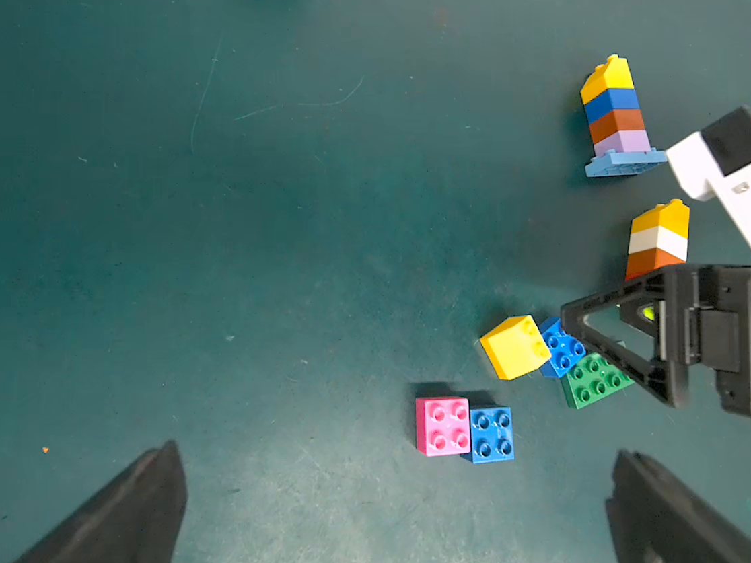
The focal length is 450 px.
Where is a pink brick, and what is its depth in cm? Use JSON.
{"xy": [443, 411], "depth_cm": 29.9}
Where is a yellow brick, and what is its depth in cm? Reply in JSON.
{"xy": [515, 347], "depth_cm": 31.7}
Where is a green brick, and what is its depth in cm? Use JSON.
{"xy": [595, 378], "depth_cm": 33.9}
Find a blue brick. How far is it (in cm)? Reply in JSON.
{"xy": [492, 420], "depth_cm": 31.1}
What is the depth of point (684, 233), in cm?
38.3
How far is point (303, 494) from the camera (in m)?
0.277
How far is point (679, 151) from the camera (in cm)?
26.2
